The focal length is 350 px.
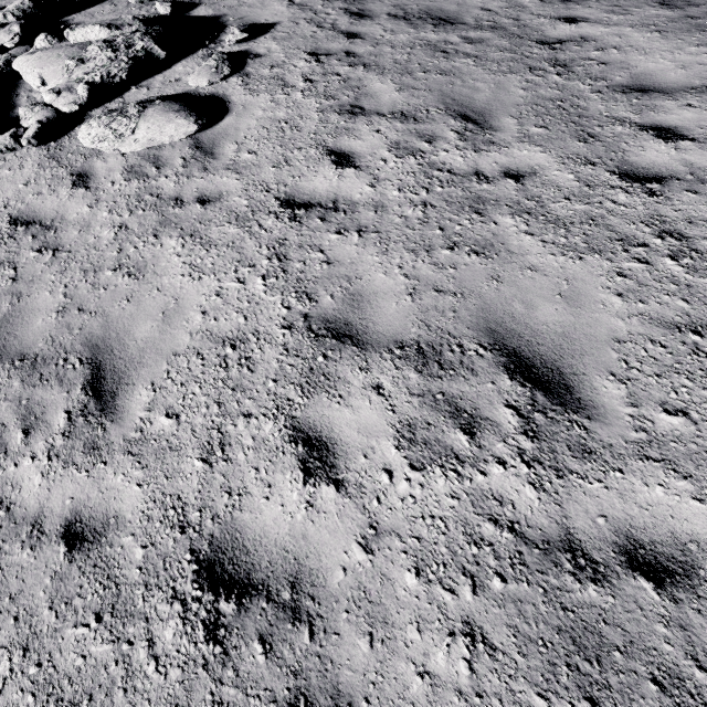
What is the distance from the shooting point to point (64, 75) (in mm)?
6688

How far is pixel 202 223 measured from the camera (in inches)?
186

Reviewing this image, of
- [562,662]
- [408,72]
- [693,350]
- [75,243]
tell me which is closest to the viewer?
[562,662]

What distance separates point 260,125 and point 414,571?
21.2ft

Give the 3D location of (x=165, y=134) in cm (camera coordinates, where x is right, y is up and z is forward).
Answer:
(-304, 354, 571)

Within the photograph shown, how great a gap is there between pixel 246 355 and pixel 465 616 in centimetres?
272

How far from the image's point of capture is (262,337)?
141 inches

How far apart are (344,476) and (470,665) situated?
1.34 m

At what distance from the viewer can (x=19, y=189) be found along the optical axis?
5.59 meters

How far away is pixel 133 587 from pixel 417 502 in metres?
2.15

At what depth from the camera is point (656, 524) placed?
2.30 meters

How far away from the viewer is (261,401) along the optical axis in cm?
321

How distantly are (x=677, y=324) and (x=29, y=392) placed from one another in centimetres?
621

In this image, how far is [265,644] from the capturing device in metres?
2.26

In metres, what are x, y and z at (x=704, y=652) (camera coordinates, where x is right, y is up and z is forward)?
(1.93, -1.64, 1.94)

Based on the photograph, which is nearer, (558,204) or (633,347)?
(633,347)

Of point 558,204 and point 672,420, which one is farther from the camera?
point 558,204

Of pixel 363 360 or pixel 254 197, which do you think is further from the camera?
pixel 254 197

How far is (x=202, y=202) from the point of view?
4.96 meters

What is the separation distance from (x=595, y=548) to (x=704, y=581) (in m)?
0.57

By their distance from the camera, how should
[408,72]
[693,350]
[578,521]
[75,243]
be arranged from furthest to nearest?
1. [408,72]
2. [75,243]
3. [693,350]
4. [578,521]

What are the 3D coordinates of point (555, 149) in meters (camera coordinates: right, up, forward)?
(2.59, 2.62, 4.54)

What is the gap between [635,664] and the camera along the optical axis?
6.42ft
